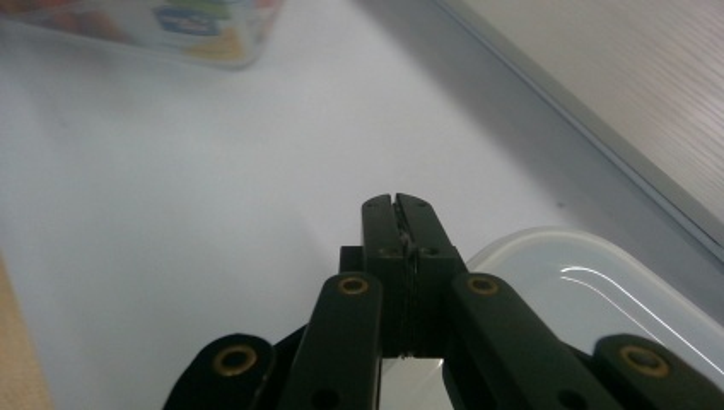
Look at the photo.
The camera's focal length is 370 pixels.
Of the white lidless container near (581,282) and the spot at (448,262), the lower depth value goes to the spot at (448,262).
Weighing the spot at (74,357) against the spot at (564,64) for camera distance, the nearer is the spot at (74,357).
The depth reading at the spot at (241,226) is 17.0 cm.
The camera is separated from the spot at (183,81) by 20.1 cm.
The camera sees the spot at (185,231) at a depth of 16.8 cm.
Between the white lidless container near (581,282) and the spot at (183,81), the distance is 22.6 cm.
